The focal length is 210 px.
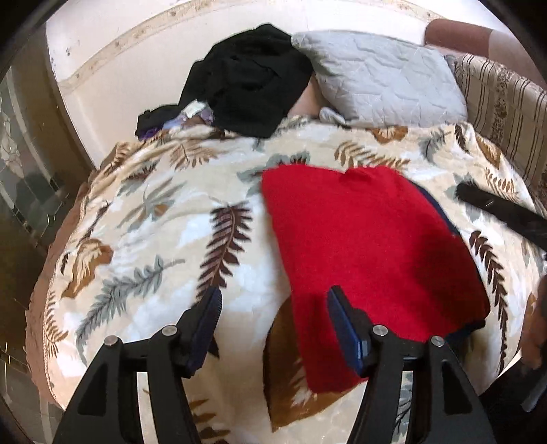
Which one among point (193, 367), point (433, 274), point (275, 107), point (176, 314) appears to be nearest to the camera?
point (193, 367)

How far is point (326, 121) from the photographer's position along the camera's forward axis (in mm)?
468

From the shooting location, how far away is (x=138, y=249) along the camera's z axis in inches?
10.83

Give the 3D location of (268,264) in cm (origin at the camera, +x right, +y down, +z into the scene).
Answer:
(-0.5, 3.3, 23.7)

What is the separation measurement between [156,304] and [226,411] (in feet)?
0.469

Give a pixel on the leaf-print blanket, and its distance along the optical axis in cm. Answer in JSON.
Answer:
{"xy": [143, 239], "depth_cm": 28.7}

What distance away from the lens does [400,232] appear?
0.578 ft

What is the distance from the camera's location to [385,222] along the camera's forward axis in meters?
0.187

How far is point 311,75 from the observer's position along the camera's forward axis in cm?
47.7

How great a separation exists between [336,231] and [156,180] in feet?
1.309

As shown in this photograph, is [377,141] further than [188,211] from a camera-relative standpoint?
Yes

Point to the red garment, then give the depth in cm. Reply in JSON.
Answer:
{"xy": [369, 246], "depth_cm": 16.9}

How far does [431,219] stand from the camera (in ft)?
0.552

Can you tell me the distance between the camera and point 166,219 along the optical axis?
11.98 inches

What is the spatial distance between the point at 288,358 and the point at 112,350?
14.8 centimetres

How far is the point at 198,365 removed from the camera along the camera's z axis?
6.6cm

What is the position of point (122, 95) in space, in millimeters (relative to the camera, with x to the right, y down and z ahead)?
(-715, -666, 631)

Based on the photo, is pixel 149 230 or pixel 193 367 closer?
pixel 193 367

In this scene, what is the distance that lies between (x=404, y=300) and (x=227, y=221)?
0.237m
